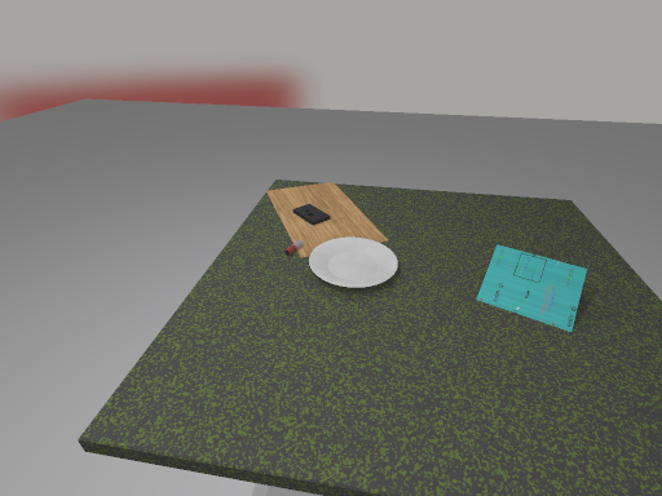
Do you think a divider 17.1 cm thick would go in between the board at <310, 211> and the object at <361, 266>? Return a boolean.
False
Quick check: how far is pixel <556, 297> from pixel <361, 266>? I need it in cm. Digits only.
35.0
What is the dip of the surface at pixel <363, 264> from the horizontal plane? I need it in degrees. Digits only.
0
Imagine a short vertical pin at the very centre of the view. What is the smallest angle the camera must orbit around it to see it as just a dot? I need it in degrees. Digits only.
57
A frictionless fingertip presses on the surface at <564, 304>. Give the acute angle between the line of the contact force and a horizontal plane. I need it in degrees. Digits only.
63
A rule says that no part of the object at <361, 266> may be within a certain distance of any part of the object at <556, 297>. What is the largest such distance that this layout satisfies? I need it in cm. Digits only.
15.3
